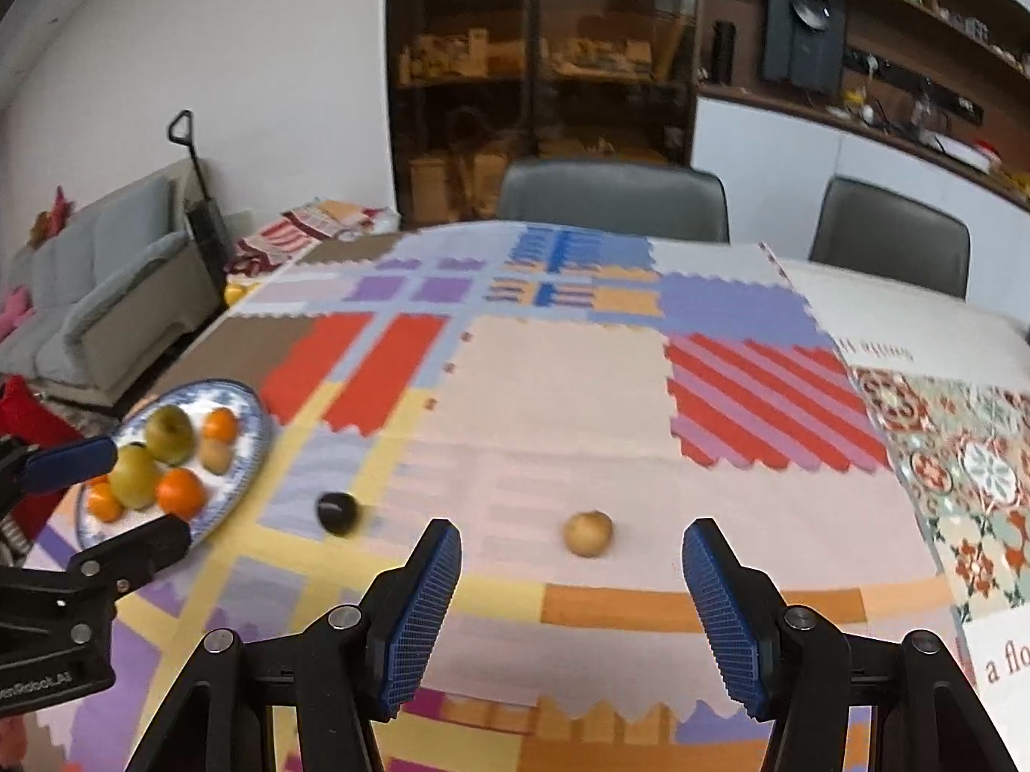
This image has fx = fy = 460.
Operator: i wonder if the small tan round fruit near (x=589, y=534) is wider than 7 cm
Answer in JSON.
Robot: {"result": false}
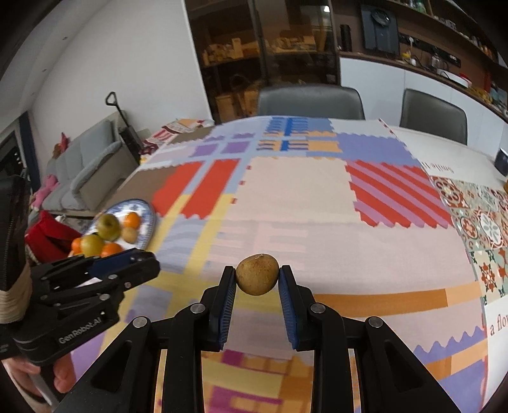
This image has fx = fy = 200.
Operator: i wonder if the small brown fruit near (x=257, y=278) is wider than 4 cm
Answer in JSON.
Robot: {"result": false}
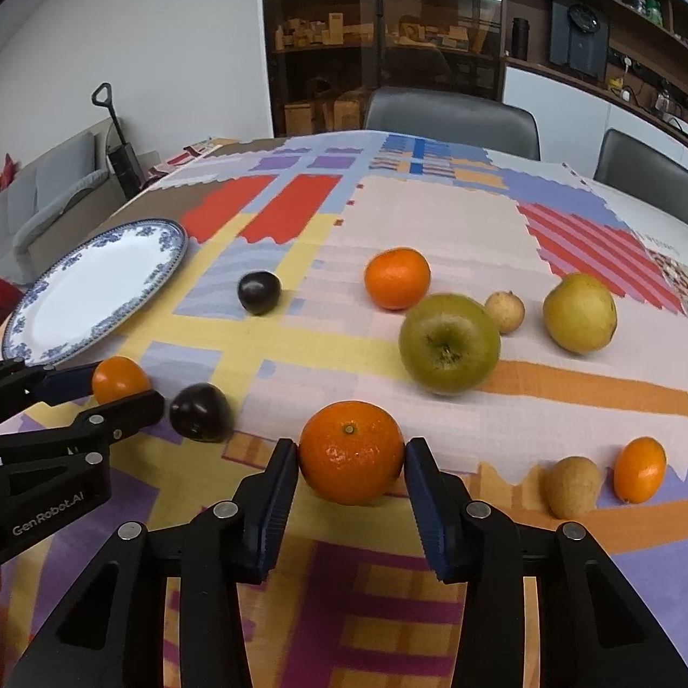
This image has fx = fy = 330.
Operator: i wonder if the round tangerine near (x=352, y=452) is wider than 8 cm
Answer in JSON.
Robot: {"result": false}
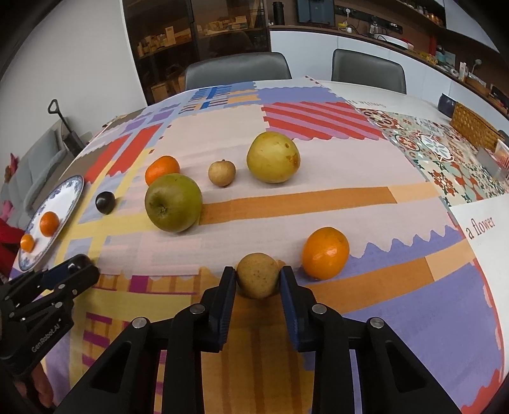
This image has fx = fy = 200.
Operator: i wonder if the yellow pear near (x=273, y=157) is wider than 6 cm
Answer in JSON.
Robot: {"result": false}
